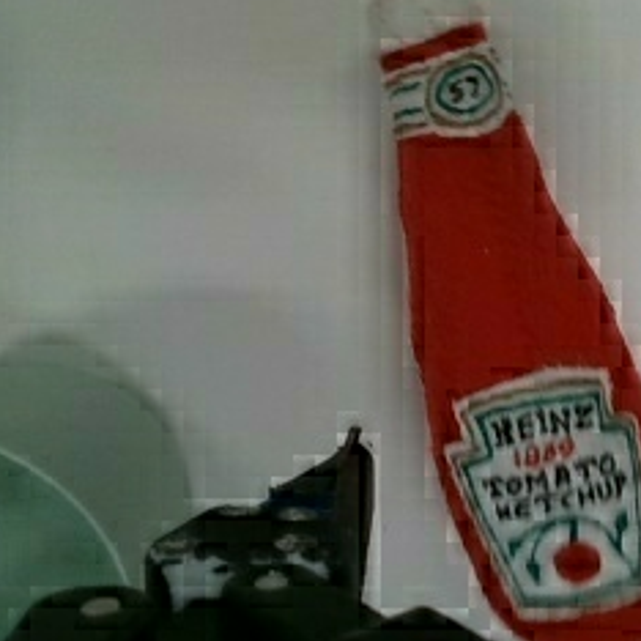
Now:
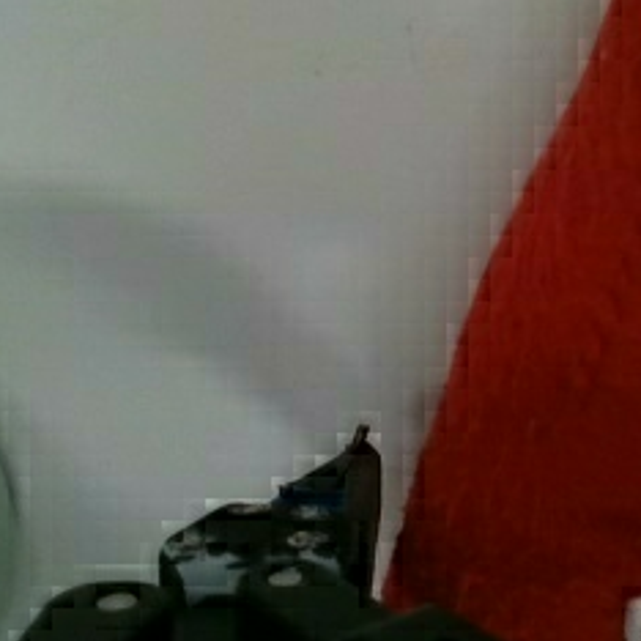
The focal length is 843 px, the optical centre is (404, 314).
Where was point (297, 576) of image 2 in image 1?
on the gripper
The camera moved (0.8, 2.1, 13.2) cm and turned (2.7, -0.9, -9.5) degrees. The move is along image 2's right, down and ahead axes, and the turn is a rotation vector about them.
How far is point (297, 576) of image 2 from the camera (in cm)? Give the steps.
Same point in image 1: it moves with the camera, so can't triangulate
Depth by eye ≈ 10.1 cm
